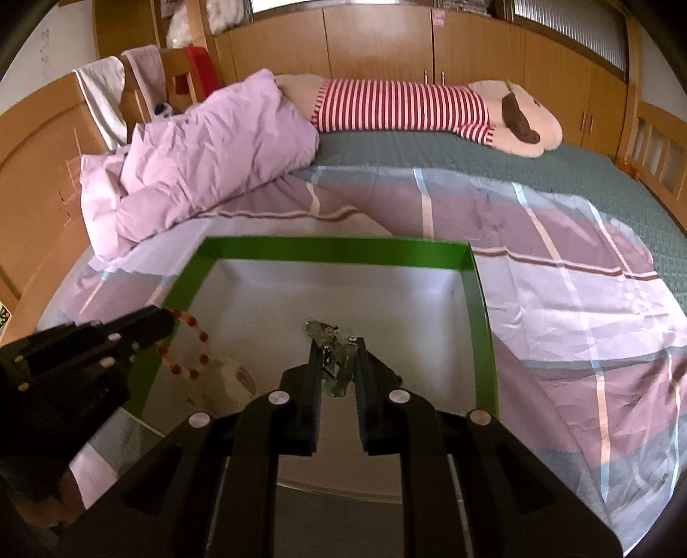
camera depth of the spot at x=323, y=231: 14.3 in
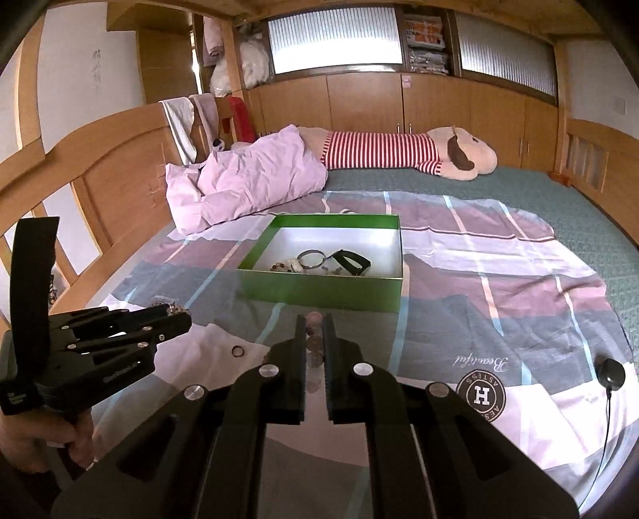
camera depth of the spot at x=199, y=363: 13.1 in
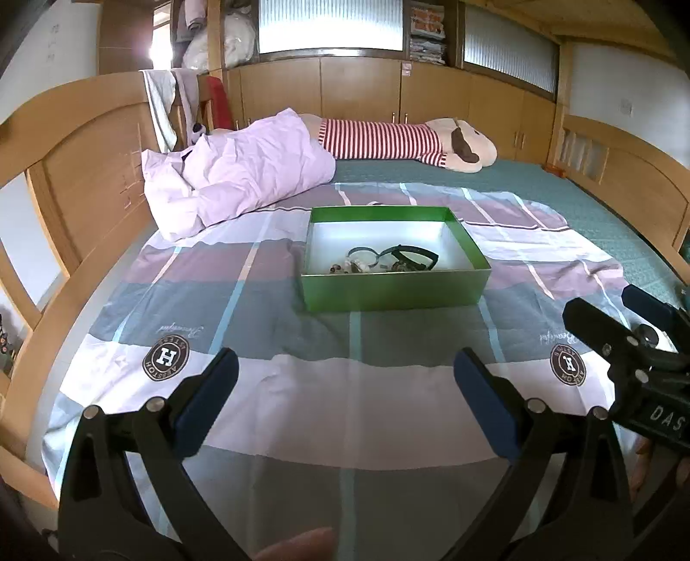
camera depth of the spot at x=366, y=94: 41.2 in
